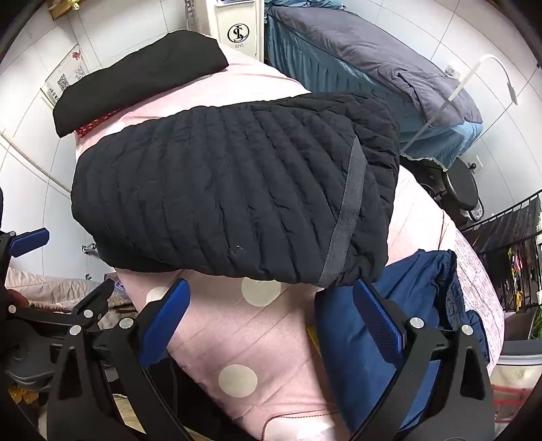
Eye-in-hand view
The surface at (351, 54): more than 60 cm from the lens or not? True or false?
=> True.
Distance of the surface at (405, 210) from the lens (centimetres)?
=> ~42.1 cm.
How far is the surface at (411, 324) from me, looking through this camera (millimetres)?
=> ~66 mm.
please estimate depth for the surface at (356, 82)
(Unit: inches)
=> ~31.9 in.
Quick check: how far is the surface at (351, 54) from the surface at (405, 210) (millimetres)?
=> ~849 mm.
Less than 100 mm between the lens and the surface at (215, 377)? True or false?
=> False.
